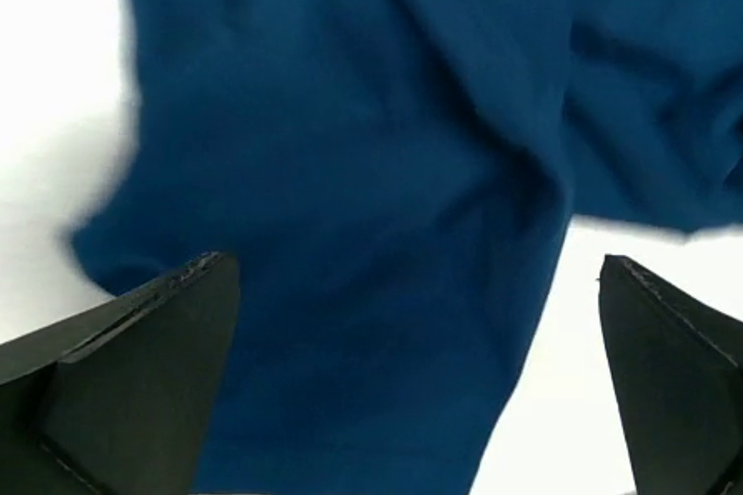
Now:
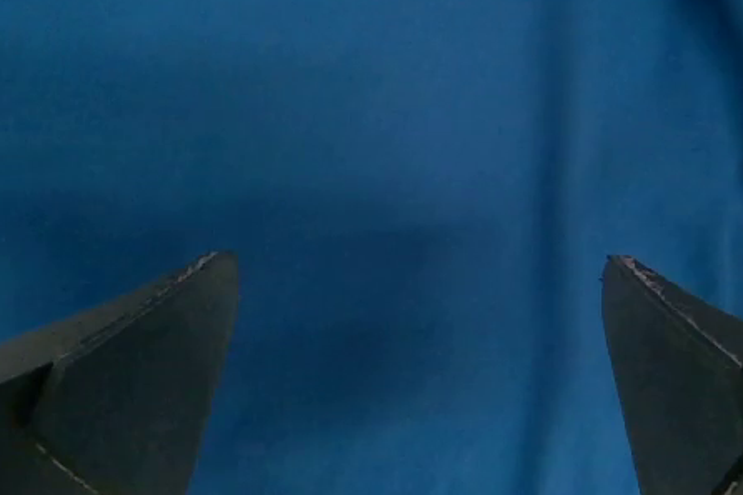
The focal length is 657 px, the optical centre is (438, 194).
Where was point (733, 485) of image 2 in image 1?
on the gripper
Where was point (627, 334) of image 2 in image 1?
on the gripper
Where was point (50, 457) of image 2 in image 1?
on the gripper
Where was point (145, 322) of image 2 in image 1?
on the gripper
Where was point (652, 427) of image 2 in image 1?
on the gripper
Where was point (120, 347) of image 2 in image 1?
on the gripper
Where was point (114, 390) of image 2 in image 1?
on the gripper
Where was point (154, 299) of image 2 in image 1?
on the gripper
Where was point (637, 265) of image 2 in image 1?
on the gripper
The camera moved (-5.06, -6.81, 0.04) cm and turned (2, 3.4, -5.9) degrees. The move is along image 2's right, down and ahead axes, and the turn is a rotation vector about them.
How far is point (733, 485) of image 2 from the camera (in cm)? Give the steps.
Same point in image 1: it moves with the camera, so can't triangulate
Estimated depth ≈ 8.2 cm
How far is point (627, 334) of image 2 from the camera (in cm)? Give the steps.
Same point in image 1: it moves with the camera, so can't triangulate
Estimated depth ≈ 12.9 cm
